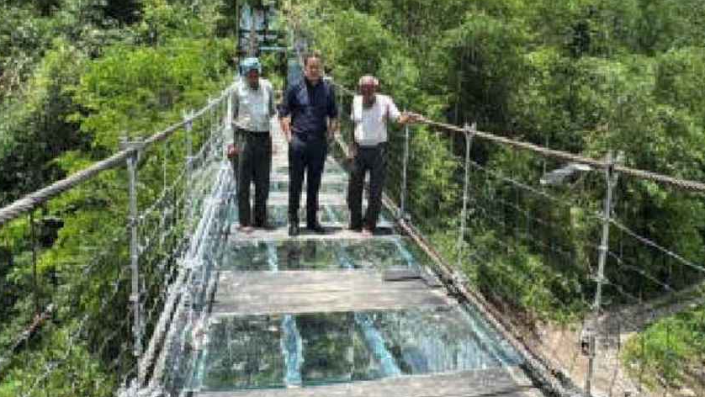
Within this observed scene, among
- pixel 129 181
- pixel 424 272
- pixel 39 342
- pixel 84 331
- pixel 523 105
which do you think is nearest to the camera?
pixel 129 181

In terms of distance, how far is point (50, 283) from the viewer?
1233cm

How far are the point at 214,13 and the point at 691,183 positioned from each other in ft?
64.1

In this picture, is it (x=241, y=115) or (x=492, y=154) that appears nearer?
(x=241, y=115)

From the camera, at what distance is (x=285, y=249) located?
5644 mm

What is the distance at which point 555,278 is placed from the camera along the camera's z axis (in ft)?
53.9

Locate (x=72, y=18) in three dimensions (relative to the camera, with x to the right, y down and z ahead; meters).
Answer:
(-7.23, -4.65, 17.72)

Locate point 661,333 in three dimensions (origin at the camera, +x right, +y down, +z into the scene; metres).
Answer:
(8.50, 3.71, 18.02)

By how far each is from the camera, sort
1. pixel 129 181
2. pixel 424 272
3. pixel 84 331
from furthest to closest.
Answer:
1. pixel 84 331
2. pixel 424 272
3. pixel 129 181

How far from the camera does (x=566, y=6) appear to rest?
18.5m

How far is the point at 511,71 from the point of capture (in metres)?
15.3

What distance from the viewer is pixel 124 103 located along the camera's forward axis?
11545mm

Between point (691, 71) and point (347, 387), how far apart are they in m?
19.3

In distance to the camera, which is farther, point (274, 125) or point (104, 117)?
point (274, 125)

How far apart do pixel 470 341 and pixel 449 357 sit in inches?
9.8

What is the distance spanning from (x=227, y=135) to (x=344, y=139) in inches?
179

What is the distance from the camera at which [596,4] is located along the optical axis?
2306 cm

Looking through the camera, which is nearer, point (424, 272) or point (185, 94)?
point (424, 272)

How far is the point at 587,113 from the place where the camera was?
1828 centimetres

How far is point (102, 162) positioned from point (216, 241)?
297cm

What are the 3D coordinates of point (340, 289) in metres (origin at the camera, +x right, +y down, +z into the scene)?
(-0.08, 0.63, 4.59)

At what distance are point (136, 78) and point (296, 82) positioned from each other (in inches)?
281

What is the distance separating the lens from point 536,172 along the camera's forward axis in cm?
1622
